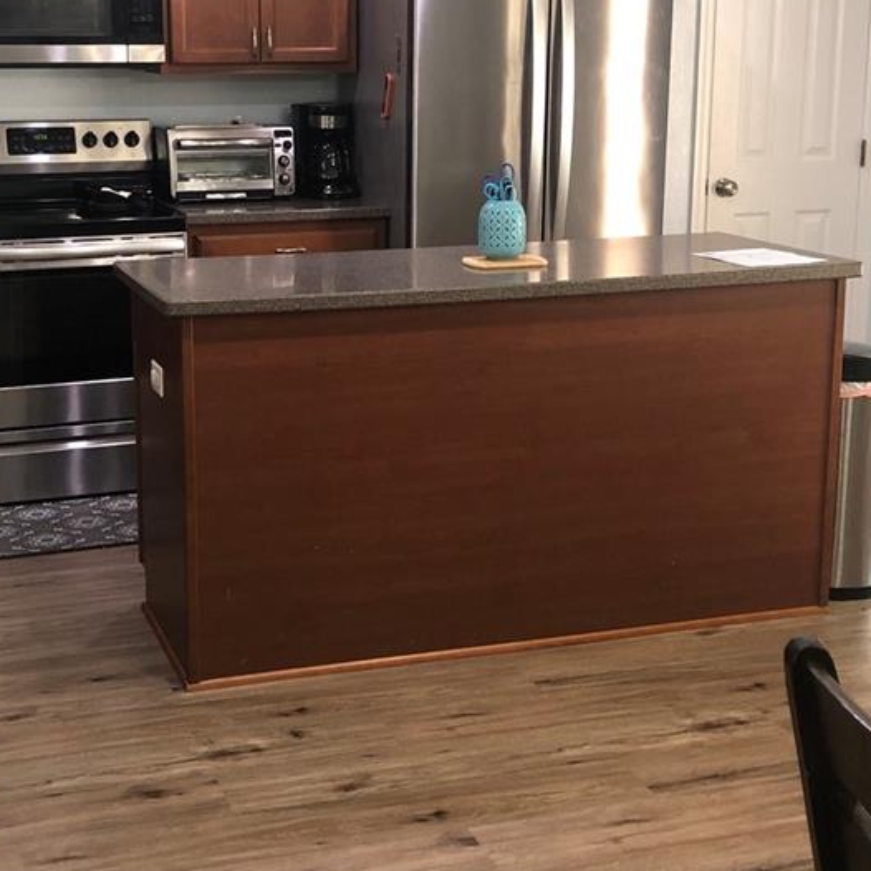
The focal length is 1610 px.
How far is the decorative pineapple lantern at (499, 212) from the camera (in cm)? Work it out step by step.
Edges: (502, 164), (502, 261)
Actual span ≈ 24.4 cm
Span in the image = 261 − 164 = 97 px
Distance from the camera = focal length × actual span ÷ span in the image = 1610 × 24.4 ÷ 97 = 405.0 cm
